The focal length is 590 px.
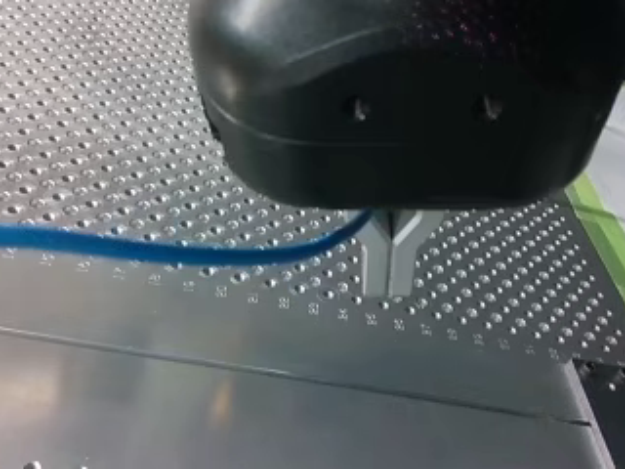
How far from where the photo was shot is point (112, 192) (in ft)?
1.346

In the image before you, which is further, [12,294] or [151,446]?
[12,294]

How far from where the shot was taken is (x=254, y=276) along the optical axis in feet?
1.274

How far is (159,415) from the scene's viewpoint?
11.74 inches

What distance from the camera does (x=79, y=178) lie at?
0.411 metres

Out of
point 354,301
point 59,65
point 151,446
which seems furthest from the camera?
point 59,65

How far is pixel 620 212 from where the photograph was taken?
24.21 inches

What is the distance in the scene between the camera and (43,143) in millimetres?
427

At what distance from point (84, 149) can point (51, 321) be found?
157 millimetres

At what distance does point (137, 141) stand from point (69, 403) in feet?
0.748

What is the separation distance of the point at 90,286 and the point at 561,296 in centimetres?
35.1

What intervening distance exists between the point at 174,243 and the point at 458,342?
19.9 centimetres

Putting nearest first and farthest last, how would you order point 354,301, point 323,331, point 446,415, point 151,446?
point 151,446 → point 446,415 → point 323,331 → point 354,301

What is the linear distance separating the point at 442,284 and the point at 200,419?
0.699 feet

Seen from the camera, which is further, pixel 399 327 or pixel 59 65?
pixel 59 65

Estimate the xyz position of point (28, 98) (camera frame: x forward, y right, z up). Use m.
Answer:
(0.460, -0.211, 0.101)

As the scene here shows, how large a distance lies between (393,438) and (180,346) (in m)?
0.129

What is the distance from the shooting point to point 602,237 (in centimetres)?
55.9

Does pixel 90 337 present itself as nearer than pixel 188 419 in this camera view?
No

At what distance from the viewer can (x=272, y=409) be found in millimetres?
318

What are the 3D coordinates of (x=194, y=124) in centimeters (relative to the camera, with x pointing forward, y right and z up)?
(49.8, -9.7, 9.1)

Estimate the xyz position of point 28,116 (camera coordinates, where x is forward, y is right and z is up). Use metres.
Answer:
(0.445, -0.205, 0.085)

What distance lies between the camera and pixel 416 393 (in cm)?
35.4
